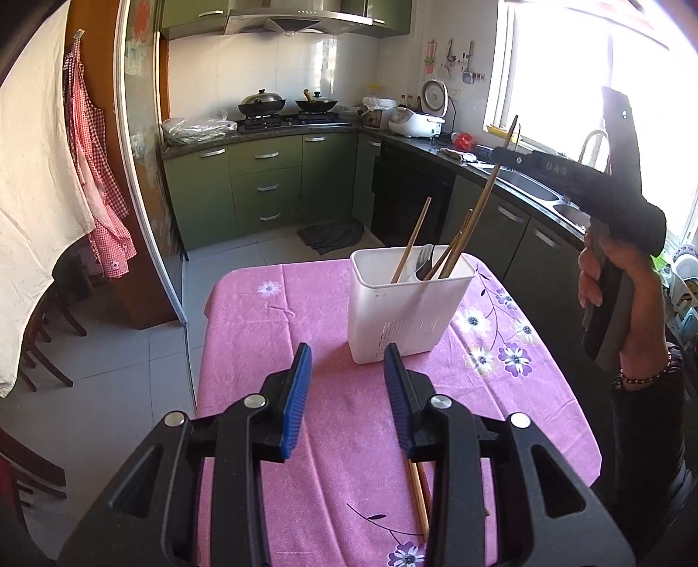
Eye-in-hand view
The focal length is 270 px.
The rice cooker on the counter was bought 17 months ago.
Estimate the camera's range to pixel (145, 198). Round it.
0.91 meters

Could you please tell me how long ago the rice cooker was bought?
17 months ago

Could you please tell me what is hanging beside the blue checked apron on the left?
The checked apron is actually red and white; a pale cloth hangs beside it.

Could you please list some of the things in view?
There is a table with a floral tablecloth, a white container with chopsticks, green cabinets, two pans on a stove, a rice cooker, a sink and a checked apron.

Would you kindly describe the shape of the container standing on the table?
It is a roughly rectangular box with an open top that narrows slightly towards the base.

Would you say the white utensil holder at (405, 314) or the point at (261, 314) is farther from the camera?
the point at (261, 314)

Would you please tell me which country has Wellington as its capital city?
New Zealand

